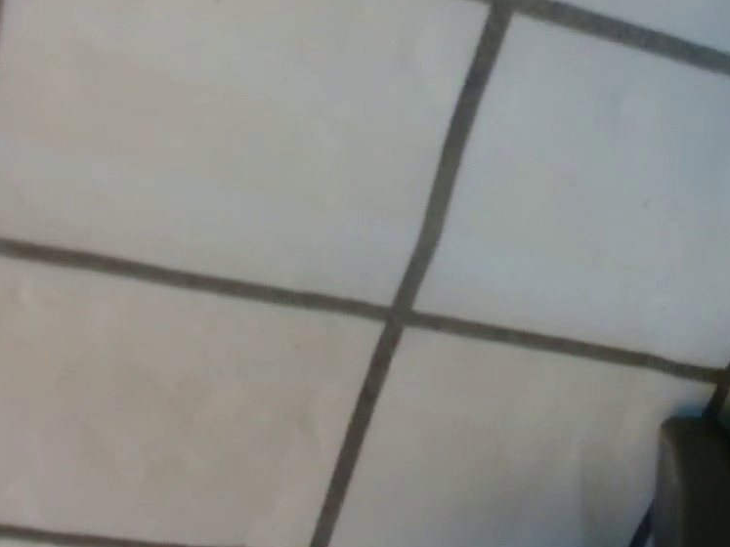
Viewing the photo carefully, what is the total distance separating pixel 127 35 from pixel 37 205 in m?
0.02

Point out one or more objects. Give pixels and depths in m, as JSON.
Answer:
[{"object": "tablecloth", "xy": [183, 141], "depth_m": 0.098}]

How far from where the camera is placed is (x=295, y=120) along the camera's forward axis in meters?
0.10

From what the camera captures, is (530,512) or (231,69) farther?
(530,512)

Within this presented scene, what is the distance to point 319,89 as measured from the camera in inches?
3.82

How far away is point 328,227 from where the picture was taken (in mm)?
104

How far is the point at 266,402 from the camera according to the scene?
115 millimetres

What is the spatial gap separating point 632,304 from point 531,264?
1.6 cm

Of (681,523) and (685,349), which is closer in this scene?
(681,523)

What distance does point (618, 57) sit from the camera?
9.6 cm

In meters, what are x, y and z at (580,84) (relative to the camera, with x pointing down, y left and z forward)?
(-0.021, -0.024, 0.097)

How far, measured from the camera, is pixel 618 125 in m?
0.10

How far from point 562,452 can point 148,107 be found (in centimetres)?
7.2

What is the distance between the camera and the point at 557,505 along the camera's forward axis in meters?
0.13

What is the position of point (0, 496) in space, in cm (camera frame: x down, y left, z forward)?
(2.8, 4.5, 11.7)

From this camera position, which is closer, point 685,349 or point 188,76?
point 188,76

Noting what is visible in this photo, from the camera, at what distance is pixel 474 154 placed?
0.329 ft

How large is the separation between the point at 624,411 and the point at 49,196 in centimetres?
7.8
